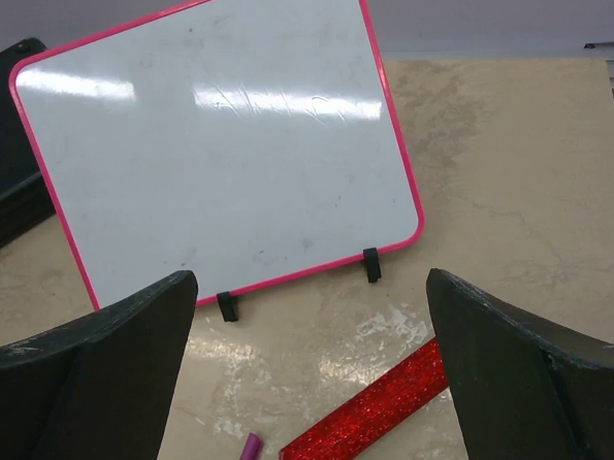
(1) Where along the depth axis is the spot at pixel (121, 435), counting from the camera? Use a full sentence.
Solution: The range from the camera to the spot at pixel (121, 435) is 8.8 cm.
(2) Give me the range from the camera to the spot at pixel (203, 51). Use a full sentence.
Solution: The scene depth at the spot at pixel (203, 51) is 37.9 cm.
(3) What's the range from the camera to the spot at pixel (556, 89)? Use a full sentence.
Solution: The scene depth at the spot at pixel (556, 89) is 47.8 cm.
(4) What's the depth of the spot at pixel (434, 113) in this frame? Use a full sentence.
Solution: The scene depth at the spot at pixel (434, 113) is 49.5 cm.
